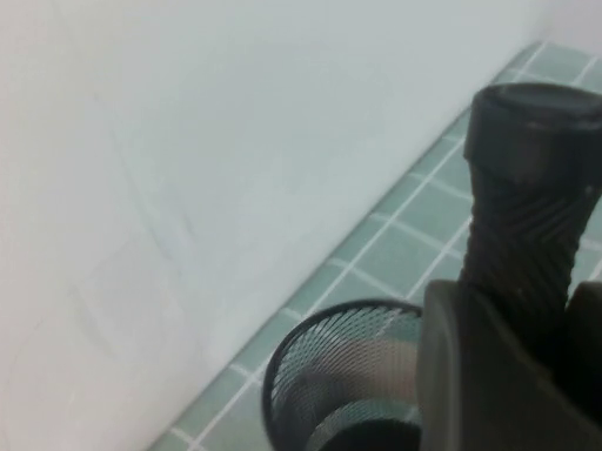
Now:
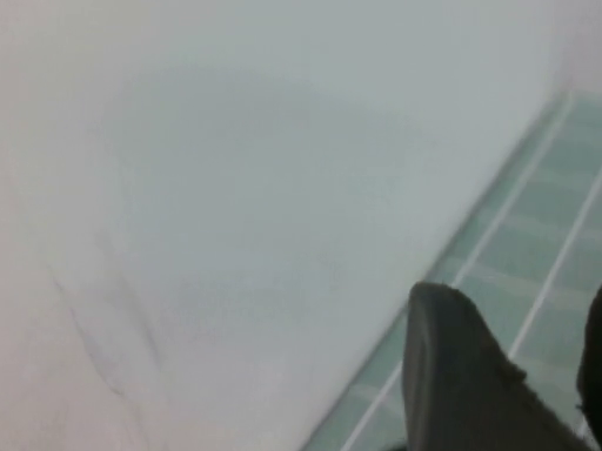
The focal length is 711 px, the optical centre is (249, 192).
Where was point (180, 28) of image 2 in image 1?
[203, 30]
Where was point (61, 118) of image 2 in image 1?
[122, 99]
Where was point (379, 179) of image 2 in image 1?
[348, 115]
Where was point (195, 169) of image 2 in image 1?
[208, 123]
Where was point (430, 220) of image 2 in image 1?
[391, 142]
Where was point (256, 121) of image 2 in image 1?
[254, 85]
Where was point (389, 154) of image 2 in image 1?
[359, 96]
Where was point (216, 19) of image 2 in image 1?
[229, 19]
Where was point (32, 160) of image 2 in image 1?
[104, 128]
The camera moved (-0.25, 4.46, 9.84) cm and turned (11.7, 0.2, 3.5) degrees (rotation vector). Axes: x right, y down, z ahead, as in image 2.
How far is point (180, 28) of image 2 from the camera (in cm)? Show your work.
In image 1: (203, 30)
Lens distortion: small
Without the rotation = (203, 30) rotated by (-11.7, -0.2, -3.5) degrees = (196, 181)
Disparity in y = 181 - 28 = 153 px
Pixels from centre = 181 - 192 = -11 px
Depth = (focal length × move down - pixels from centre × move ahead) / disparity = (711 × 4.46 - (-11) × 9.84) / 153 = (3171.06 - (-108.24)) / 153 = 3279.3 / 153 = 21.4 cm
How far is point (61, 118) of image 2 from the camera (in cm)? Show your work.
In image 1: (122, 99)
Lens distortion: small
Without the rotation = (122, 99) rotated by (-11.7, -0.2, -3.5) degrees = (119, 253)
Disparity in y = 253 - 118 = 135 px
Pixels from centre = 253 - 192 = 61 px
Depth = (focal length × move down - pixels from centre × move ahead) / disparity = (711 × 4.46 - 61 × 9.84) / 135 = (3171.06 - 600.24) / 135 = 2570.82 / 135 = 19.0 cm
